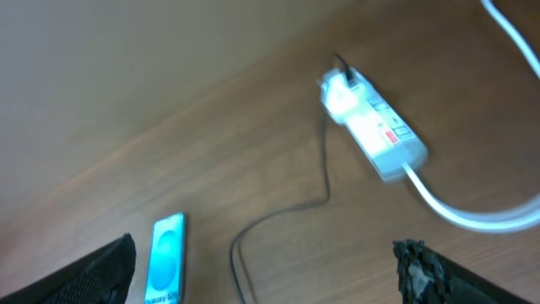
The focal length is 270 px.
Q1. Check: the phone lies to the left of the end effector?
A1. Yep

Q2. How far must the jaws travel forward to reach the level of the phone? (Unit: m)
A2. 0.263 m

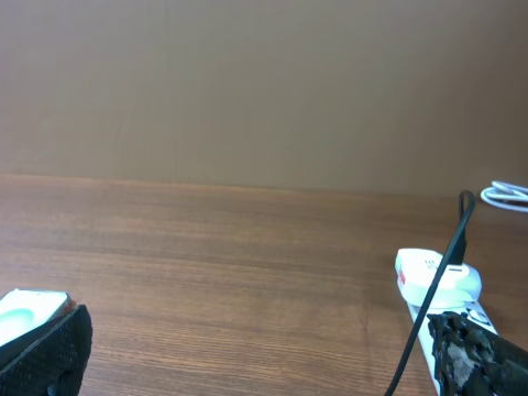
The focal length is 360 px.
Q3. Check: the phone lies to the left of the end effector?
A3. Yep

Q4. How far must the jaws travel forward to reach the level of the phone? (Unit: m)
A4. 0.199 m

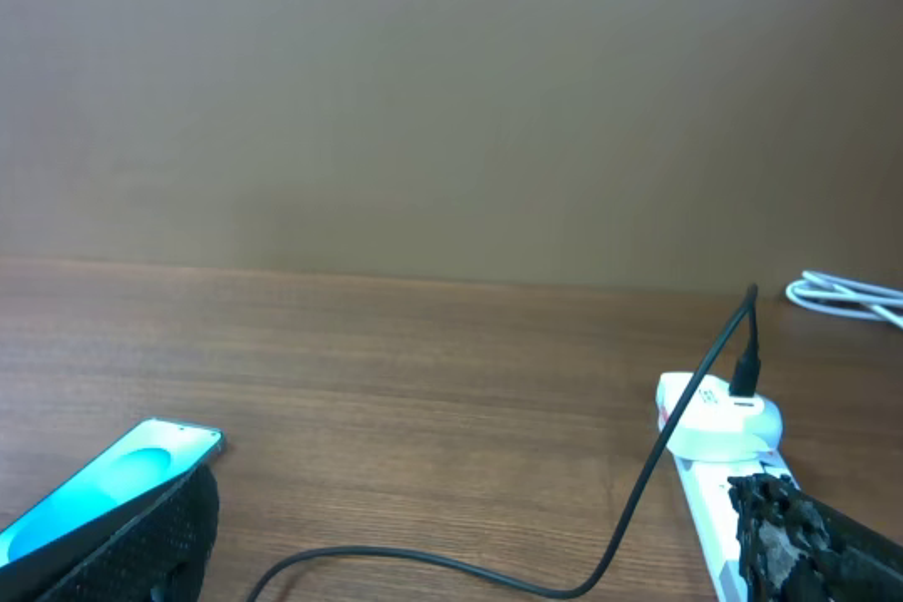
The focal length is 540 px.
Q5. Check: the phone lies to the left of the end effector?
A5. Yep

Q6. How far must the jaws travel forward to reach the level of the phone? (Unit: m)
A6. 0.214 m

